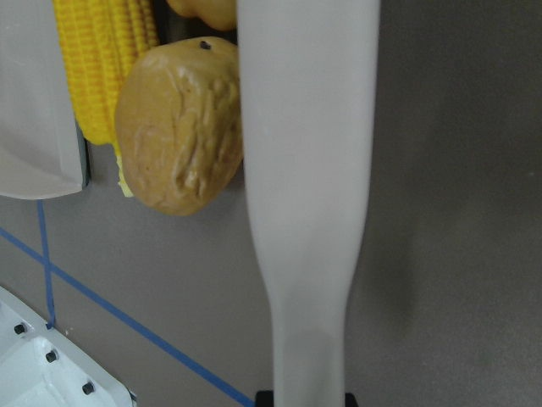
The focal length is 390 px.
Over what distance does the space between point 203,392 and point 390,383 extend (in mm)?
157

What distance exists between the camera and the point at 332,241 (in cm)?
11.2

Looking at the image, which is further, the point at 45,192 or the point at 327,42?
the point at 45,192

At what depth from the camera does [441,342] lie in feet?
0.59

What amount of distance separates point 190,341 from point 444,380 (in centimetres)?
17.6

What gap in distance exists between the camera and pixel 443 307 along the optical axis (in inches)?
6.95

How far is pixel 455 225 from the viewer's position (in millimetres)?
164

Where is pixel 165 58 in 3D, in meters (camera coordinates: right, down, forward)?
(-0.045, -0.061, 0.165)

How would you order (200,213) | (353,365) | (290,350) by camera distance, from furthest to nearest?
(200,213) → (353,365) → (290,350)

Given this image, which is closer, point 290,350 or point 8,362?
point 290,350

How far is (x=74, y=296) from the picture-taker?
372 mm

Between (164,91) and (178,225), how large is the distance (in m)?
0.12

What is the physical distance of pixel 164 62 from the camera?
0.16 meters

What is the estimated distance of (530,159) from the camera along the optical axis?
143mm

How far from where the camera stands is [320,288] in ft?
0.38

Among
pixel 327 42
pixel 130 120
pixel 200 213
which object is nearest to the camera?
pixel 327 42

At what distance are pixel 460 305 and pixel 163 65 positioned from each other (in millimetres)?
164

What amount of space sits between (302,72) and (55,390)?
0.46 meters

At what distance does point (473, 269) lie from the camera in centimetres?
16.5

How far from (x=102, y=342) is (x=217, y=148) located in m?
0.28

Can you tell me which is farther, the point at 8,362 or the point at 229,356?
the point at 8,362

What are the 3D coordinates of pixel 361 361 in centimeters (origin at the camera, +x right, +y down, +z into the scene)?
(4.8, 8.5, 20.9)

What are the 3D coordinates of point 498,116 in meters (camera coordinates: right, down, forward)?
(0.084, -0.032, 0.145)
